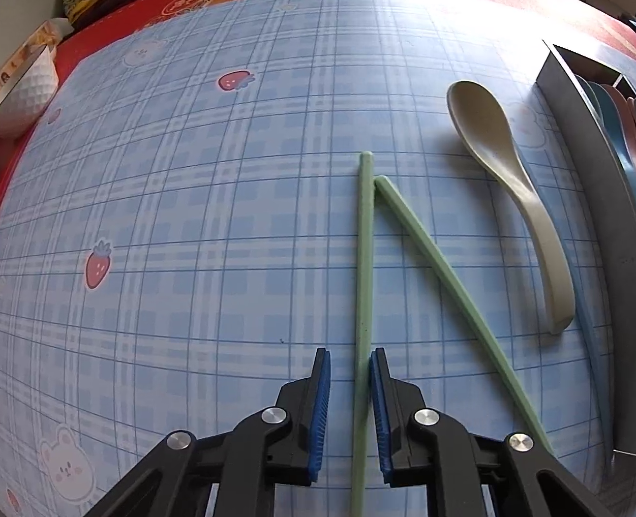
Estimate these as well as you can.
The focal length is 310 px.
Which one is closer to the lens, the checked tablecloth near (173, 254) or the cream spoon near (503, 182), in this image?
It's the cream spoon.

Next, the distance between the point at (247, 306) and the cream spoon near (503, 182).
The distance is about 13.7 cm.

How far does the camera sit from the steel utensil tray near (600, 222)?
Around 12.6 cm.

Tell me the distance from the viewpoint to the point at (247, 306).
Approximately 14.1 cm.

